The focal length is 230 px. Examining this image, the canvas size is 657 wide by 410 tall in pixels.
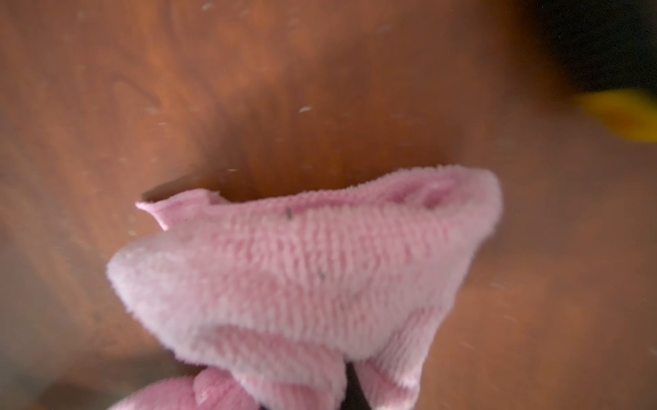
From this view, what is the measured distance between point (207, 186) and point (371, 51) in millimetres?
77

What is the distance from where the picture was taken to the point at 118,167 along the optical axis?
0.335 ft

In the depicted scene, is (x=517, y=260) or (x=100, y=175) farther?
(x=100, y=175)

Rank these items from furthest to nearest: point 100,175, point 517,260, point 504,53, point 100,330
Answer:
1. point 100,330
2. point 100,175
3. point 517,260
4. point 504,53

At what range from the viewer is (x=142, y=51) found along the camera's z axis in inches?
3.16

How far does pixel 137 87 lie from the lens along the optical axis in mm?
86

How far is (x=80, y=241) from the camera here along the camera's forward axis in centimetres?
12.8

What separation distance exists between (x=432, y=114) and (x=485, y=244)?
0.049m

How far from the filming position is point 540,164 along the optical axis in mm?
70

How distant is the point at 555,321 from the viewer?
9.0cm

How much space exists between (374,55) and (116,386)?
29.4cm

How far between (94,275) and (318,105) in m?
0.165

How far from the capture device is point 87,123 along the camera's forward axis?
96 mm

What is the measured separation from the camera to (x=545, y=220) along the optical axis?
0.250 ft

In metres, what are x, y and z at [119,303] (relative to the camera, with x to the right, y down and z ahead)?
(-0.127, 0.059, 0.144)

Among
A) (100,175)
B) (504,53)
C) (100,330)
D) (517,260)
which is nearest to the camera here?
(504,53)

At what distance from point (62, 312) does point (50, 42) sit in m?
0.171

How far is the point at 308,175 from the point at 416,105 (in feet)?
0.136

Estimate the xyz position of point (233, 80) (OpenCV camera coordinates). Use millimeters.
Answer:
(-30, -39, 78)

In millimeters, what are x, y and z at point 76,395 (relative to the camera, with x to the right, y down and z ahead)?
(-235, 173, 221)

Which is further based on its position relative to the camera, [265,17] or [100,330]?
[100,330]

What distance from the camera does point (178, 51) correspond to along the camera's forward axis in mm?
78

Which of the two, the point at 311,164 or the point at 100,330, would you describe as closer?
the point at 311,164
